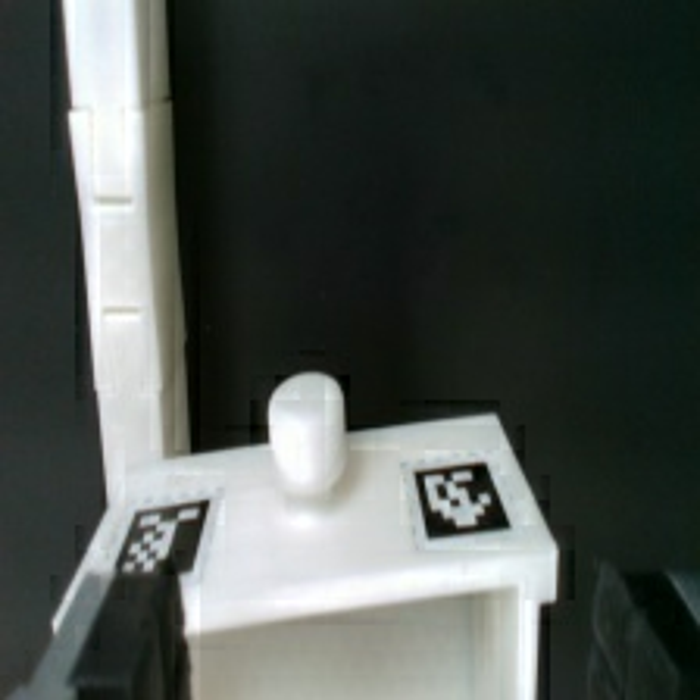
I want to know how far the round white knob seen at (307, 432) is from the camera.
approx. 11 centimeters
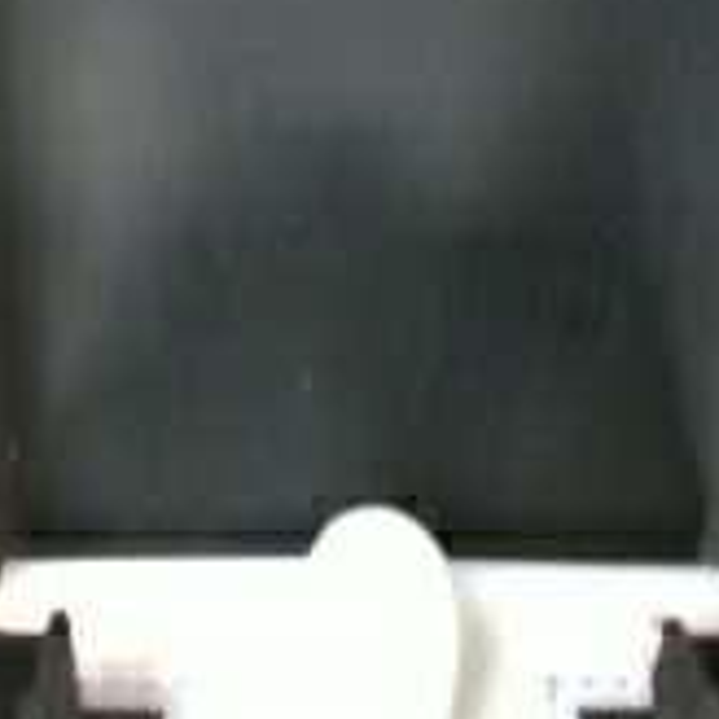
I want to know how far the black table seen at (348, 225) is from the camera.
approx. 9 centimeters
